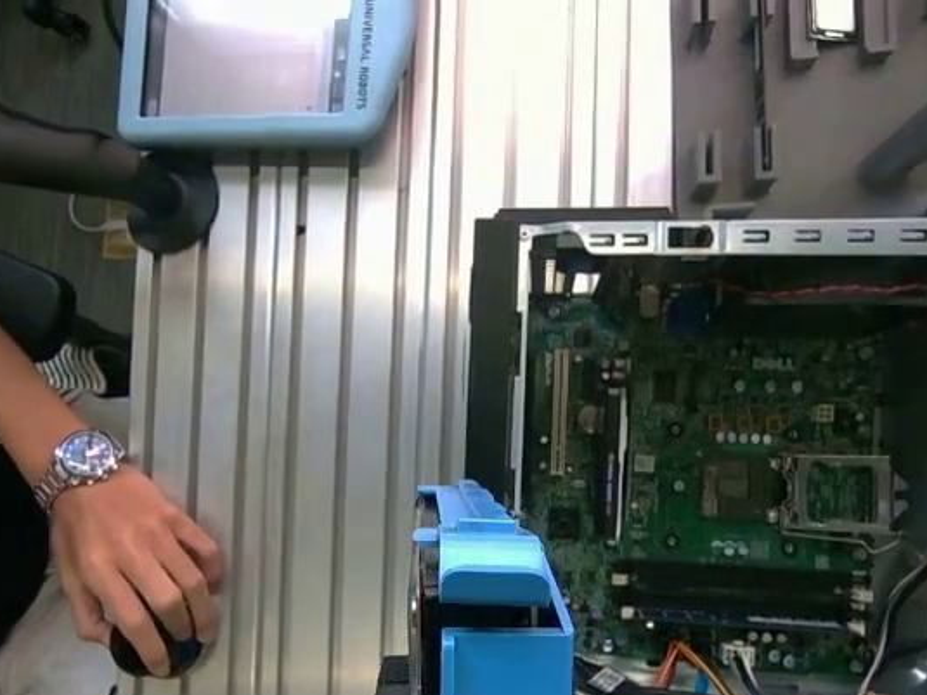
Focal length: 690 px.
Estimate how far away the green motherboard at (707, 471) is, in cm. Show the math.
Actual size ≈ 20.5 cm
Edge pixels: (702, 648), (712, 336)
Size in pixels = √((712 − 702)² + (648 − 336)²) = 312 px
Distance = focal length × actual size / size in pixels = 690 × 20.5 / 312 = 45.3 cm
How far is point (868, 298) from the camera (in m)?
0.315
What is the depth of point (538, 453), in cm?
46.9
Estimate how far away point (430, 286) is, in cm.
51.5
